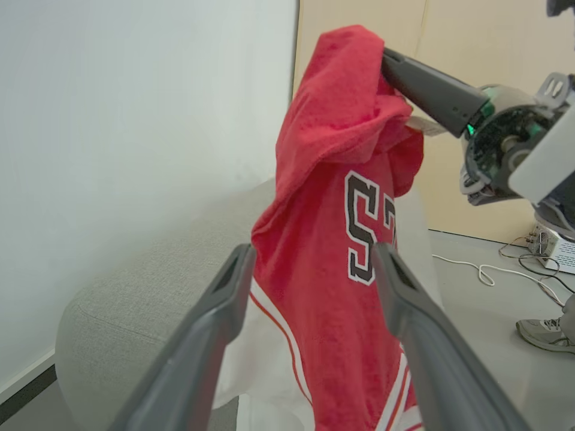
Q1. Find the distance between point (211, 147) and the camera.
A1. 40.0 inches

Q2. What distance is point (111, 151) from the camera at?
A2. 26.7 inches

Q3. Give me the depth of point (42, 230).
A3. 22.4 inches

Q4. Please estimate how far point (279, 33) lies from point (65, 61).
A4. 39.1 inches

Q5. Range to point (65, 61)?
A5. 21.9 inches

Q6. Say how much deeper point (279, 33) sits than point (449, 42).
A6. 8.7 inches

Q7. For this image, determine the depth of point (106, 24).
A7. 24.1 inches

